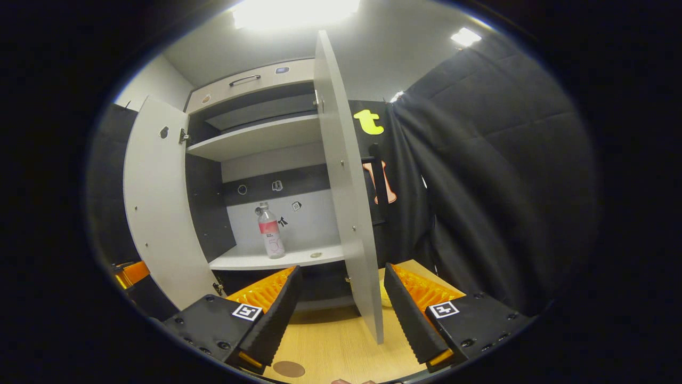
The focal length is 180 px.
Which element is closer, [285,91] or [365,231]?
[365,231]

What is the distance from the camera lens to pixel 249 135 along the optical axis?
0.444 m

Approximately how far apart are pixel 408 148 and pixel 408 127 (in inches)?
7.57

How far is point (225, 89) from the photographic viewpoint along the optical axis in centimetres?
35.9

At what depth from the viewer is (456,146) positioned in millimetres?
736

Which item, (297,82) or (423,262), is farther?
(423,262)

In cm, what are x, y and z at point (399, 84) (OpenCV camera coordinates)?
(56.7, -124.3, 124.2)

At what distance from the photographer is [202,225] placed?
17.83 inches

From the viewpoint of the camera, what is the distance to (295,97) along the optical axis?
1.623 ft

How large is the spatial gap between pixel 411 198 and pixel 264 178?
92.2 centimetres

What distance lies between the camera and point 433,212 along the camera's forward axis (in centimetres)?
106.7

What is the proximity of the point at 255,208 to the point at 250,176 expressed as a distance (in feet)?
0.565

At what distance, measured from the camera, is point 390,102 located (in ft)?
4.146

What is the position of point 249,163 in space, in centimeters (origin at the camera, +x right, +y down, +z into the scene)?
(-43.6, -17.4, 69.4)

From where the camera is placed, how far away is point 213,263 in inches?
17.33

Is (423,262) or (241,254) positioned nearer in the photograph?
(241,254)

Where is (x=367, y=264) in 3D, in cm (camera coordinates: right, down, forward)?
(3.4, 10.2, 20.3)

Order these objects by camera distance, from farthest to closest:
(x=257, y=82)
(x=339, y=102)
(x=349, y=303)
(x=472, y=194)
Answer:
(x=472, y=194) > (x=349, y=303) > (x=257, y=82) > (x=339, y=102)

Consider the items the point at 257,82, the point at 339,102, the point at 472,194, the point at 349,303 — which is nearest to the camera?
the point at 339,102

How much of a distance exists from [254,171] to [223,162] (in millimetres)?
183

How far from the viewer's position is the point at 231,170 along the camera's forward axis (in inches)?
26.76

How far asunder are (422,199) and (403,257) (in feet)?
1.542

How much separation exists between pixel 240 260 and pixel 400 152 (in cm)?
121.5
